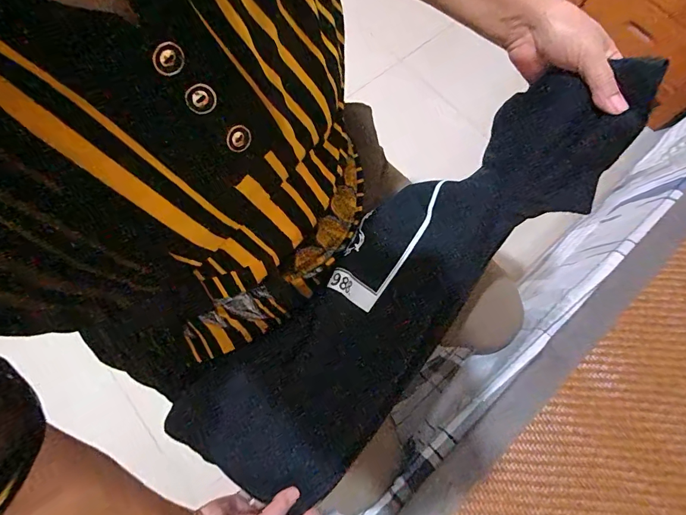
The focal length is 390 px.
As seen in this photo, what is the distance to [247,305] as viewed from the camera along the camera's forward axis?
394 millimetres

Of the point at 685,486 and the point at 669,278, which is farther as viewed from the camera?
the point at 669,278

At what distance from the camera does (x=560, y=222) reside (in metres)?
0.977

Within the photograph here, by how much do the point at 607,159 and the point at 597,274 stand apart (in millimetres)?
283

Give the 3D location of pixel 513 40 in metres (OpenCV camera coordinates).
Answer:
(0.158, -0.201, 0.341)

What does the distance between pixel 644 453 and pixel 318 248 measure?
45.8 cm

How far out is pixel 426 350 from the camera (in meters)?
0.440

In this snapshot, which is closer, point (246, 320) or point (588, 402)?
point (246, 320)

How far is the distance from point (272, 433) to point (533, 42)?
1.568 ft

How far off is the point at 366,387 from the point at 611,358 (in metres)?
0.324

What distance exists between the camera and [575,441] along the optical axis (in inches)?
18.35

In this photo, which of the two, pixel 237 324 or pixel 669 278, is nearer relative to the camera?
pixel 237 324

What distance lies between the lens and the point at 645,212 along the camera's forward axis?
1.990 feet

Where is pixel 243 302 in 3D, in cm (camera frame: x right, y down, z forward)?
(-9.8, 4.3, 38.9)

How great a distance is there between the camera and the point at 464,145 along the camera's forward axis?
0.478 metres

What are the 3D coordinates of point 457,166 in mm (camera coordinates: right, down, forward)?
(152, -121, 500)

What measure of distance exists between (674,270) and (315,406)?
0.529 metres

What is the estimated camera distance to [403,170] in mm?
547

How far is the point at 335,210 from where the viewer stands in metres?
0.418

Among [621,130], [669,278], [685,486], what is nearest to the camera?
[621,130]

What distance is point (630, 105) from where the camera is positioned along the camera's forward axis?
12.23 inches

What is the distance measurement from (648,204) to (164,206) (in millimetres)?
724

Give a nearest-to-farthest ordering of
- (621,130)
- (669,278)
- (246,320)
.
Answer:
(621,130), (246,320), (669,278)
